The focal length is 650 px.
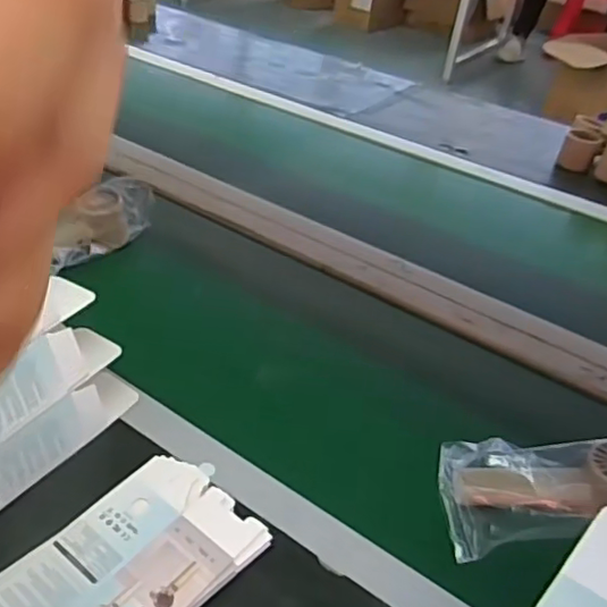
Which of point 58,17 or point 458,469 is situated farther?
point 458,469

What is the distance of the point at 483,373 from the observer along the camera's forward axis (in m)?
0.735

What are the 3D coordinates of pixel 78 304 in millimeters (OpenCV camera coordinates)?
(-192, 3, 543)

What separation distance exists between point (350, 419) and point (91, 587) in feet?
1.196

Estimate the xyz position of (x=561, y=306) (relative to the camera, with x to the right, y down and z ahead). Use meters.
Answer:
(0.472, 0.014, 1.256)

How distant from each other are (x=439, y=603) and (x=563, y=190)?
0.921m

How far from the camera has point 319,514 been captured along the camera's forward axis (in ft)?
1.778

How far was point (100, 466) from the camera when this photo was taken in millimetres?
556

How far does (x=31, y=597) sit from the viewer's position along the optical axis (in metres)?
0.434

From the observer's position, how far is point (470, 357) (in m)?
0.734

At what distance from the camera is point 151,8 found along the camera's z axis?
166.8cm

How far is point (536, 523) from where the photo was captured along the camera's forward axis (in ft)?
1.818

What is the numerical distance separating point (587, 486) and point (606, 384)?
21.1cm

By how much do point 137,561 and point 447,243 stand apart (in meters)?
1.127

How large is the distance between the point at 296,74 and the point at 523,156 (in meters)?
0.585

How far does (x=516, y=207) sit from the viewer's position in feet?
4.306

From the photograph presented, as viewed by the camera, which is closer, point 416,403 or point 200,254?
point 416,403

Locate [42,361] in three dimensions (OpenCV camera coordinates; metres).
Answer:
(-0.213, 0.048, 0.513)

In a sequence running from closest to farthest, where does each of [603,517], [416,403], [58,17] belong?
[58,17]
[603,517]
[416,403]

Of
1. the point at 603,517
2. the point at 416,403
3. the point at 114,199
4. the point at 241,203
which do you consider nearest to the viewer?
the point at 603,517

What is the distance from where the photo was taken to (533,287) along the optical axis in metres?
1.301

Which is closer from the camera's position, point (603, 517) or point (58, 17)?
point (58, 17)

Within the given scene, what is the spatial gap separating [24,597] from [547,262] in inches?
42.97
